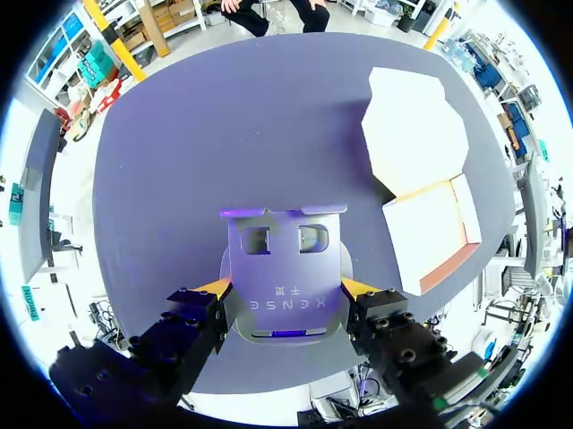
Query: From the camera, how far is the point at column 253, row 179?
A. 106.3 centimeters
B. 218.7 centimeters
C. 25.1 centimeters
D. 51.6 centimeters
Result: C
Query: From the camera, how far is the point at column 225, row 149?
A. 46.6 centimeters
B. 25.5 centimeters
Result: B
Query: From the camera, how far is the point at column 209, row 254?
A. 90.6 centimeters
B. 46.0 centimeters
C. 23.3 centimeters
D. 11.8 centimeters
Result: C
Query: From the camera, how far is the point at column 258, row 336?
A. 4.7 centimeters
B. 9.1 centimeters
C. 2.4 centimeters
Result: B
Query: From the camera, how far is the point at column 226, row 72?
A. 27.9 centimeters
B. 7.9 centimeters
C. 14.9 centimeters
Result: A
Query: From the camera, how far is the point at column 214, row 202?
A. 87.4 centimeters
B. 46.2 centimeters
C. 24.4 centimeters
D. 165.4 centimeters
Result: C
